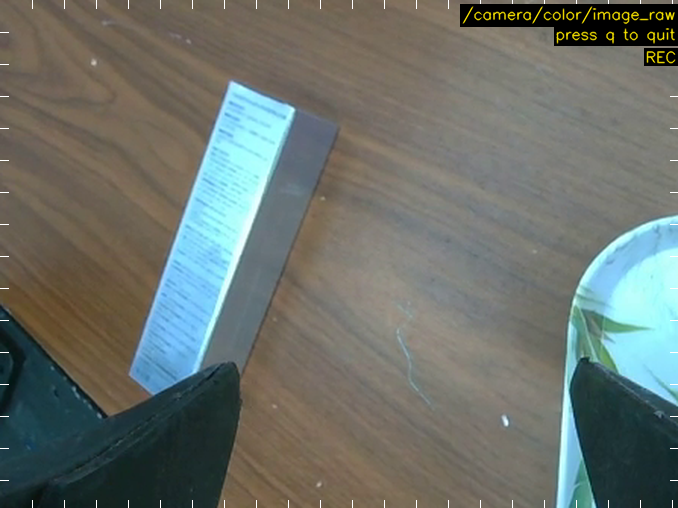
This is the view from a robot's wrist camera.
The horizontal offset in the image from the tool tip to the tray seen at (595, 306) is 7.7 cm right.
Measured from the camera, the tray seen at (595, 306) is 24.3 cm away.
